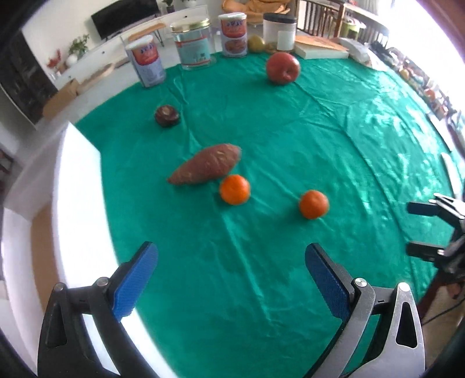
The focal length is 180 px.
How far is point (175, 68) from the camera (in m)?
0.367
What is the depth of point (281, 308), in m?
0.169
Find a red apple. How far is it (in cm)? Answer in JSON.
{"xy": [283, 67], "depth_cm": 26.2}
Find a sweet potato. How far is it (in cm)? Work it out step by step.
Location: (212, 163)
Edges: (171, 175), (241, 154)
Apparent size = √((241 - 171)² + (175 - 154)²) = 73 px
Real size ≈ 9.1 cm
Depth = focal length · real size / apparent size = 180 · 9.1 / 73 = 22.4 cm
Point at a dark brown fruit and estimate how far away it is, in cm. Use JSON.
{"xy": [167, 116], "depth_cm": 26.4}
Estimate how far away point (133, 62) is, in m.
0.271
